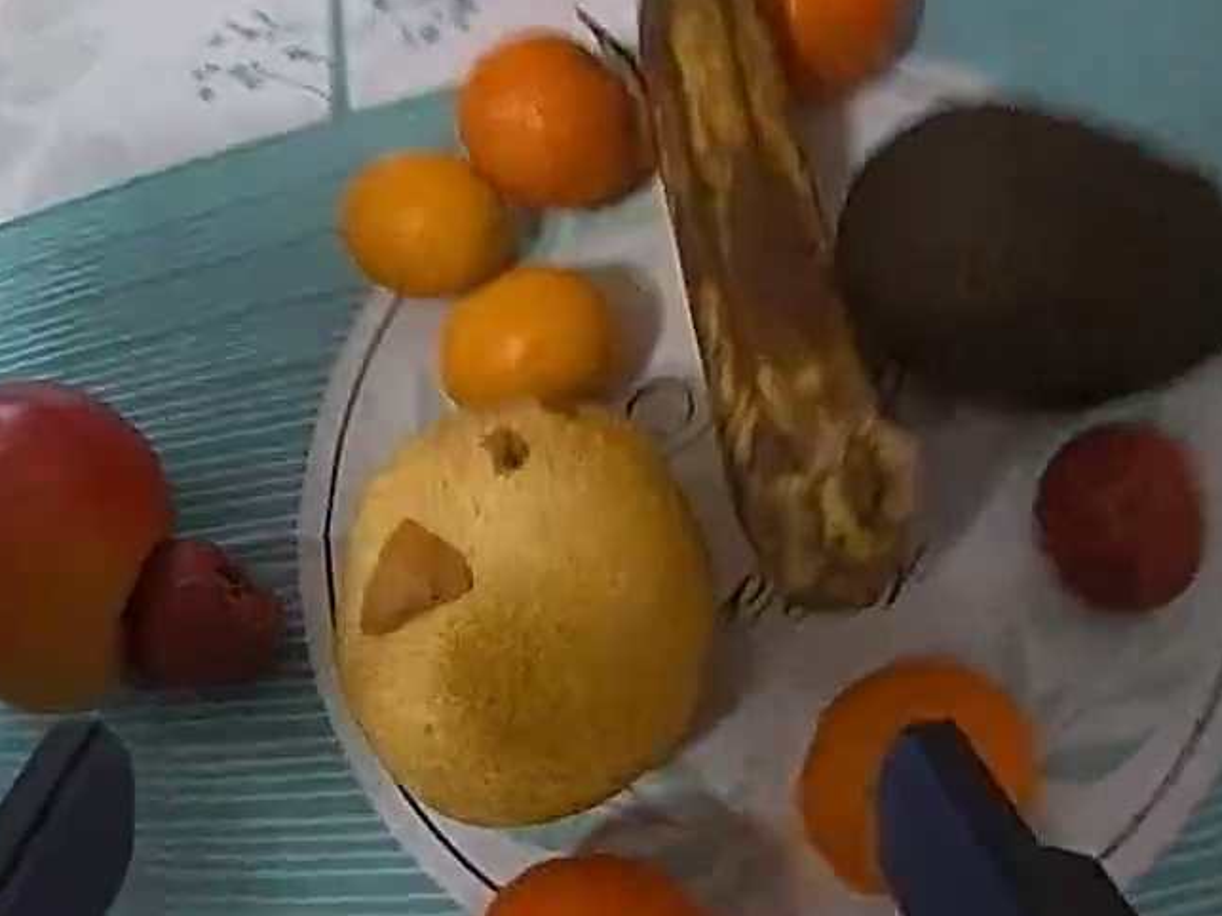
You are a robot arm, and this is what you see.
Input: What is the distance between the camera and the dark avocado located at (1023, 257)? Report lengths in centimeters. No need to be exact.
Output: 18 cm
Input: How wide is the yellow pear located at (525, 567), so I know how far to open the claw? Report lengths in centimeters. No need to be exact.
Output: 6 cm
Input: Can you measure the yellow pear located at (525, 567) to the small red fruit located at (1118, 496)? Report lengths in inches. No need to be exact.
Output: 4 in
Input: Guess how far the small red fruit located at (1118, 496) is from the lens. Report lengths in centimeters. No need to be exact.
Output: 18 cm
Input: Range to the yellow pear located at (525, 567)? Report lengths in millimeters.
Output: 174 mm
